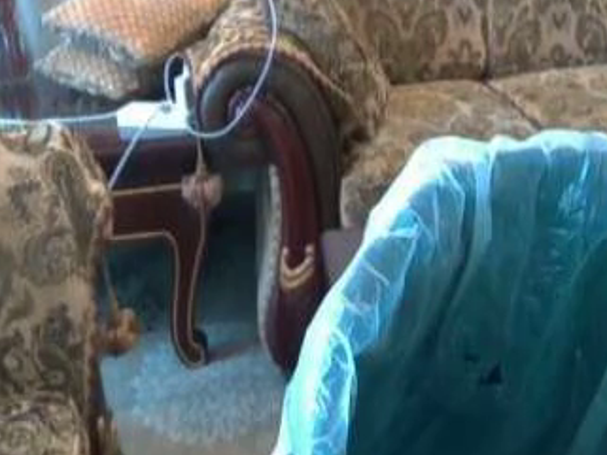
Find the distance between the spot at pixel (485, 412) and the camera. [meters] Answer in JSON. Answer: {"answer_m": 0.25}
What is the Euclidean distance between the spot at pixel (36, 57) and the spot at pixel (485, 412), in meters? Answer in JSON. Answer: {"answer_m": 1.95}
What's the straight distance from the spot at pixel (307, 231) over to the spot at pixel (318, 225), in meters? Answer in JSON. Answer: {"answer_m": 0.03}
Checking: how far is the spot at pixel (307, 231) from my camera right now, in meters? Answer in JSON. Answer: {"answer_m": 1.41}
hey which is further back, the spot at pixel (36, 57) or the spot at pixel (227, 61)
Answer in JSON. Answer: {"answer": "spot at pixel (36, 57)"}
